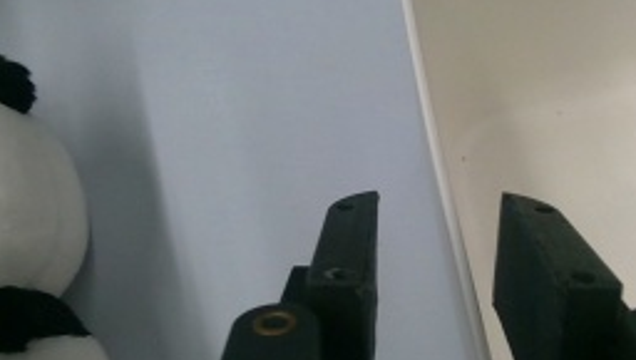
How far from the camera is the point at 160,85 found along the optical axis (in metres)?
0.30

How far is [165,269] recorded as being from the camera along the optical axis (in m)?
0.27

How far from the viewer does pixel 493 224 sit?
23.7cm

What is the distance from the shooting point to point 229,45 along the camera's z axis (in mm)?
296

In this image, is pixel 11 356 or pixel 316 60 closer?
pixel 11 356

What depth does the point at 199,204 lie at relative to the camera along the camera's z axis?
27.2 centimetres

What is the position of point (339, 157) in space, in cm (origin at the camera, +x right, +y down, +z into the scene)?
(1.1, -1.1, 26.5)

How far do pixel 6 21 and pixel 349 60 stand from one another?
0.20 m

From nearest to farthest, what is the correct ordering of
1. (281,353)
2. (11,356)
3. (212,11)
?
(281,353)
(11,356)
(212,11)

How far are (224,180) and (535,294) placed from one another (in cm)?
21.1

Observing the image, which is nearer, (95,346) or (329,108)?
(95,346)

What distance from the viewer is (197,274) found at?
0.26 m

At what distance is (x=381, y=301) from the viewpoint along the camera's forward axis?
9.49 inches

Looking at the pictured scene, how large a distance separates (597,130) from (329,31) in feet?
0.47

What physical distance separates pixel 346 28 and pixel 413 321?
6.04 inches

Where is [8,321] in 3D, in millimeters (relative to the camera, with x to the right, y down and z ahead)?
(-101, 47, 189)

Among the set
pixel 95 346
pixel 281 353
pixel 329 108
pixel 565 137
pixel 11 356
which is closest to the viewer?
pixel 281 353

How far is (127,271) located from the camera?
0.27 meters

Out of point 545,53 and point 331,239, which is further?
point 545,53

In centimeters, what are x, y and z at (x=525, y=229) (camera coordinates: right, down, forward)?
(3.4, 0.8, 8.5)

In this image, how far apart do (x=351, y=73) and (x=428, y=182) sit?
70 millimetres

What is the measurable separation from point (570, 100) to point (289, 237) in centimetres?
14.9

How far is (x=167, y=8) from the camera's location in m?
0.31
